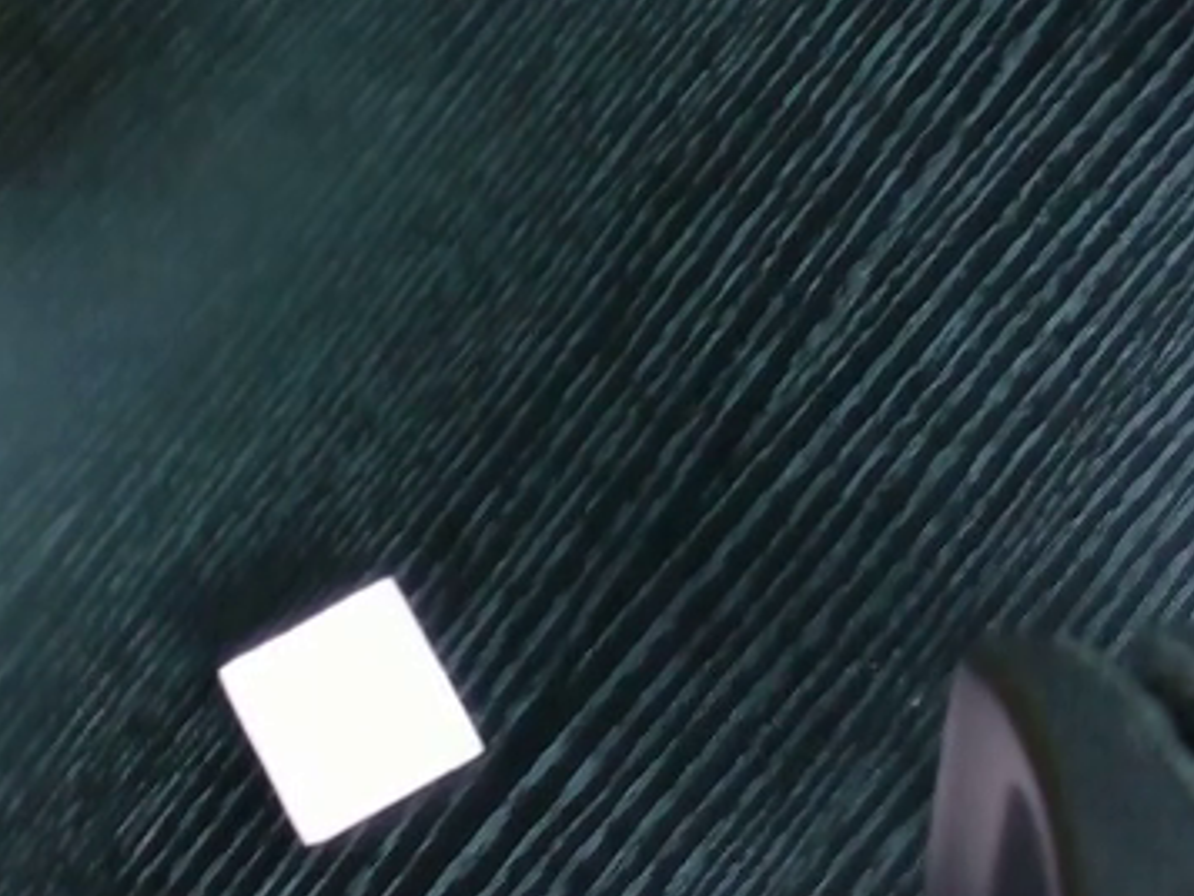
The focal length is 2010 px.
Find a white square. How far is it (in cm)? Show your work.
Pixel: (349, 707)
Edge pixels: (300, 623), (400, 805)
Apparent span = √((400 - 300)² + (805 - 623)²) = 208 px
Real span ≈ 3.8 cm
Depth = focal length · real span / apparent span = 2010 · 3.8 / 208 = 36.7 cm
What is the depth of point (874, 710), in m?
0.379
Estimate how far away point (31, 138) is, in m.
0.426
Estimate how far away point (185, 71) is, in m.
0.427
